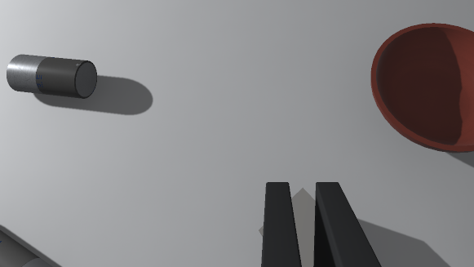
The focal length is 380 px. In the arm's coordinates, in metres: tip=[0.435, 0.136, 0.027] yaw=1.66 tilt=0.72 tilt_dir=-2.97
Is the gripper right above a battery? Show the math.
Battery: at (18, 258)
Where the gripper would land if it went straight down: (297, 253)
Gap right in the picture ≈ -0.147 m
Gap up in the picture ≈ -0.001 m
Picture right, in the arm's axes = (cos(yaw), sin(yaw)) = (cos(1.66), sin(1.66)) = (-0.089, 0.996)
Picture up, in the arm's axes = (-sin(yaw), cos(yaw)) = (-0.996, -0.089)
Move = gap right × picture right + gap up × picture up = -0.147 × (-0.089, 0.996) + (-0.001) × (-0.996, -0.089) = (0.014, -0.146) m
Target = tip + move = (0.435, 0.136) + (0.014, -0.146) = (0.449, -0.010) m
Length of the move = √(0.014² + (-0.146)²) = 0.147 m
Lined up (within 0.02 m)? 0.147 ≥ 0.02, so no
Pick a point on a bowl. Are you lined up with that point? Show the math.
Bowl: at (445, 87)
Where the gripper would land if it went straight down: (297, 253)
Gap right in the picture ≈ 0.099 m
Gap up in the picture ≈ 0.098 m
Picture right, in the arm's axes = (cos(yaw), sin(yaw)) = (cos(1.66), sin(1.66)) = (-0.089, 0.996)
Picture up, in the arm's axes = (-sin(yaw), cos(yaw)) = (-0.996, -0.089)
Move = gap right × picture right + gap up × picture up = 0.099 × (-0.089, 0.996) + 0.098 × (-0.996, -0.089) = (-0.106, 0.090) m
Target = tip + move = (0.435, 0.136) + (-0.106, 0.090) = (0.329, 0.226) m
Length of the move = √((-0.106)² + 0.090²) = 0.139 m
Lined up (within 0.02 m)? 0.139 ≥ 0.02, so no
